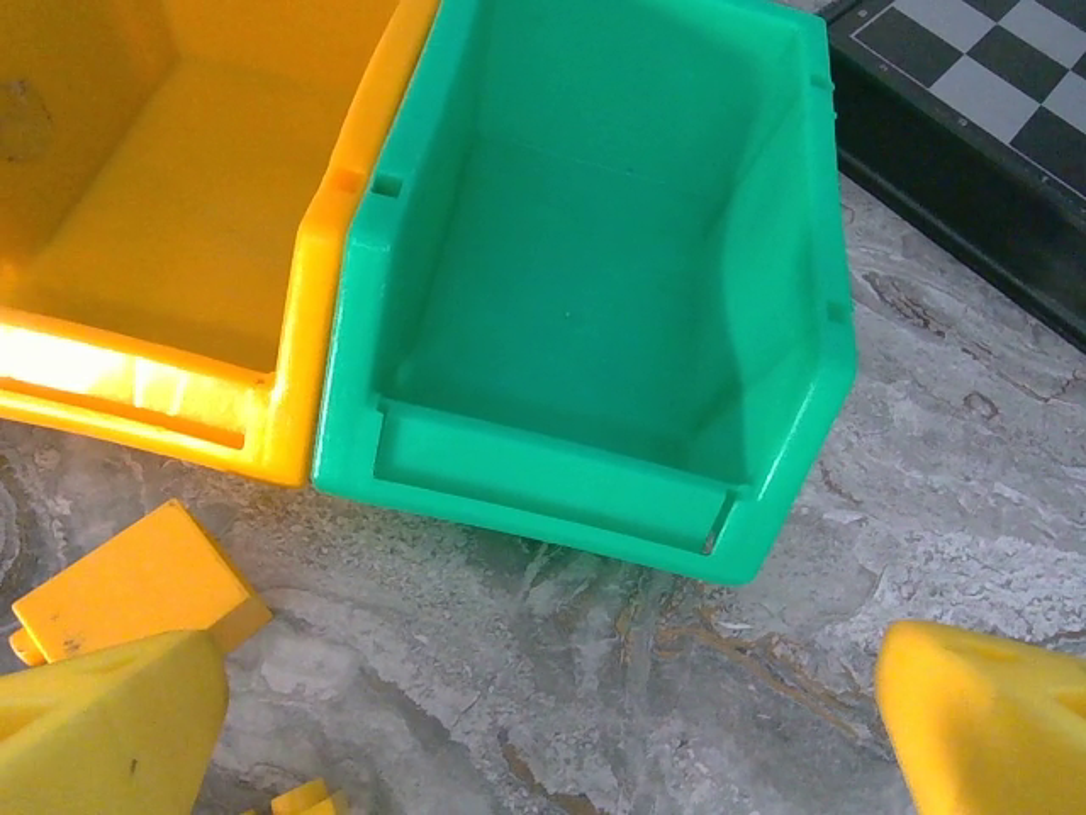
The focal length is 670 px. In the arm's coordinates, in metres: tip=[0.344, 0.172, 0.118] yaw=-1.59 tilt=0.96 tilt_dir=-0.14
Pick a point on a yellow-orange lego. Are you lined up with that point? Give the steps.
Yellow-orange lego: pixel (136, 586)
Going straight down, the gripper lands at: (491, 715)
Gap right in the picture ≈ -0.084 m
Gap up in the picture ≈ 0.023 m
Picture right, in the arm's axes = (cos(yaw), sin(yaw)) = (cos(-1.59), sin(-1.59)) = (-0.019, -1.000)
Picture up, in the arm's axes = (-sin(yaw), cos(yaw)) = (1.000, -0.019)
Move = gap right × picture right + gap up × picture up = -0.084 × (-0.019, -1.000) + 0.023 × (1.000, -0.019) = (0.025, 0.084) m
Goal = tip + move = (0.344, 0.172) + (0.025, 0.084) = (0.369, 0.256) m
Length of the move = √(0.025² + 0.084²) = 0.088 m
Lined up (within 0.02 m)? 0.088 ≥ 0.02, so no
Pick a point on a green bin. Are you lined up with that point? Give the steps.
Green bin: pixel (594, 323)
Going straight down, the gripper lands at: (491, 715)
Gap right in the picture ≈ 0.033 m
Gap up in the picture ≈ 0.128 m
Picture right, in the arm's axes = (cos(yaw), sin(yaw)) = (cos(-1.59), sin(-1.59)) = (-0.019, -1.000)
Picture up, in the arm's axes = (-sin(yaw), cos(yaw)) = (1.000, -0.019)
Move = gap right × picture right + gap up × picture up = 0.033 × (-0.019, -1.000) + 0.128 × (1.000, -0.019) = (0.127, -0.035) m
Goal = tip + move = (0.344, 0.172) + (0.127, -0.035) = (0.471, 0.137) m
Length of the move = √(0.127² + (-0.035)²) = 0.132 m
Lined up (within 0.02 m)? 0.132 ≥ 0.02, so no
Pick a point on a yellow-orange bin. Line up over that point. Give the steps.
Yellow-orange bin: pixel (187, 238)
Going straight down, the gripper lands at: (491, 715)
Gap right in the picture ≈ -0.109 m
Gap up in the picture ≈ 0.145 m
Picture right, in the arm's axes = (cos(yaw), sin(yaw)) = (cos(-1.59), sin(-1.59)) = (-0.019, -1.000)
Picture up, in the arm's axes = (-sin(yaw), cos(yaw)) = (1.000, -0.019)
Move = gap right × picture right + gap up × picture up = -0.109 × (-0.019, -1.000) + 0.145 × (1.000, -0.019) = (0.147, 0.106) m
Goal = tip + move = (0.344, 0.172) + (0.147, 0.106) = (0.491, 0.278) m
Length of the move = √(0.147² + 0.106²) = 0.181 m
Lined up to begin with (within 0.02 m)? 0.181 ≥ 0.02, so no
